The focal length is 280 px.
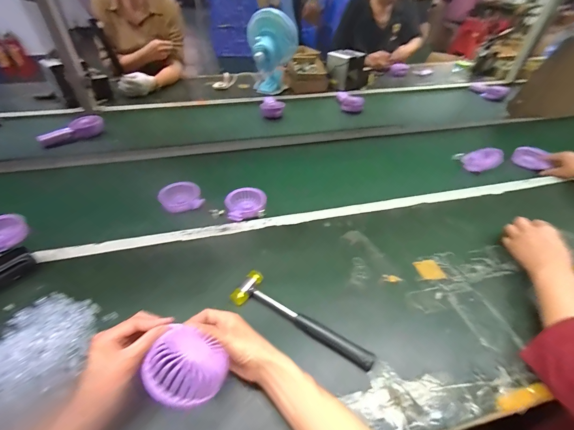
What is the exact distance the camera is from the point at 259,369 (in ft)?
1.16

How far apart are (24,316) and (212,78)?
1204 millimetres

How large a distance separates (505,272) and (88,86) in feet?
4.21

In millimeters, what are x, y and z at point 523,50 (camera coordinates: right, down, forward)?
(1123, -784, 1318)

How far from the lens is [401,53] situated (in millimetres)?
1505

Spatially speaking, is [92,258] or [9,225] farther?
[9,225]

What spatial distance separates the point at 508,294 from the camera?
0.51 metres

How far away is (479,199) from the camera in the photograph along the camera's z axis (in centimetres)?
68.7

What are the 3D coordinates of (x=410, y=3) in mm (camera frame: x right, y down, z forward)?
(651, -1124, 1468)

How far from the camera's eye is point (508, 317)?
47.3 cm

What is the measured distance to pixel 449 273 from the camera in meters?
0.53

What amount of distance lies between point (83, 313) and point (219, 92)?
113.3 centimetres

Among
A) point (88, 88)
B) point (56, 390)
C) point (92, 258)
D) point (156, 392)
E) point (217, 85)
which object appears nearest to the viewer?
point (156, 392)

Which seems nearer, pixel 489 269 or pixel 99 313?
pixel 99 313

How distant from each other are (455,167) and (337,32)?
1.41 metres

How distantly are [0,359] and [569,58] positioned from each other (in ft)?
5.36

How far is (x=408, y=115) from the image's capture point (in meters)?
1.18

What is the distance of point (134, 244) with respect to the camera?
0.55m

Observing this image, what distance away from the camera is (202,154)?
2.817 feet

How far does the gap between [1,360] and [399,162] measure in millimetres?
951

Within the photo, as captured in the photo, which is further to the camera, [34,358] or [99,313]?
[99,313]

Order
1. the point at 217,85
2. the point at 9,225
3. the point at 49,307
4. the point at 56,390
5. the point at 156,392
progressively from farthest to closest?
the point at 217,85 > the point at 9,225 > the point at 49,307 > the point at 56,390 > the point at 156,392

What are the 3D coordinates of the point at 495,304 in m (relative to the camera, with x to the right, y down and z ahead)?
(0.368, 0.158, 0.491)
